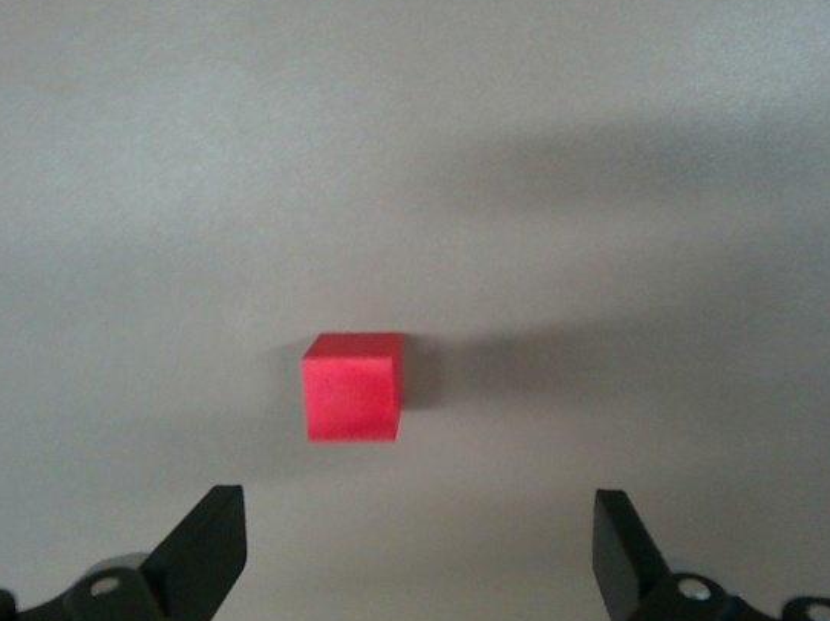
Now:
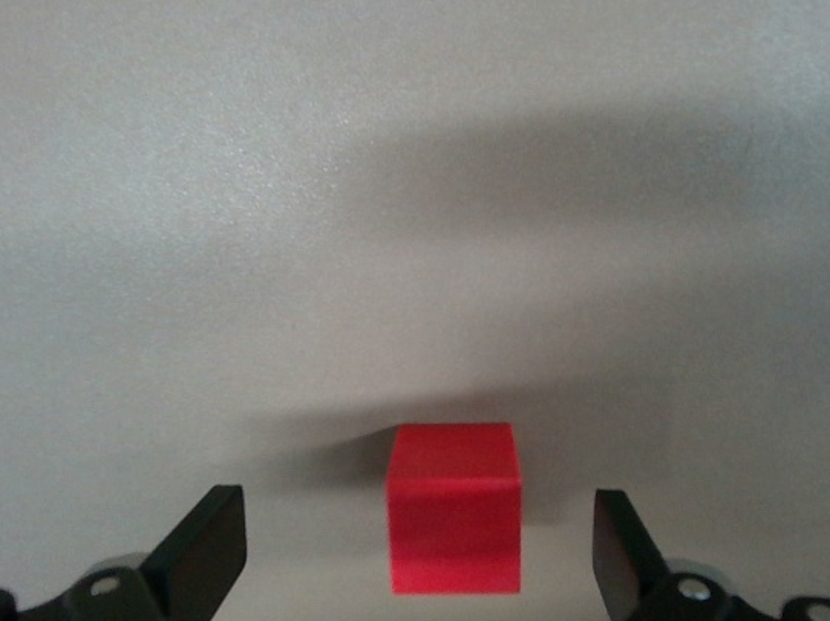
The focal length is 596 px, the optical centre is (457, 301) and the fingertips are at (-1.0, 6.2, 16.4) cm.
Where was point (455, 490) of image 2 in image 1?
[349, 365]
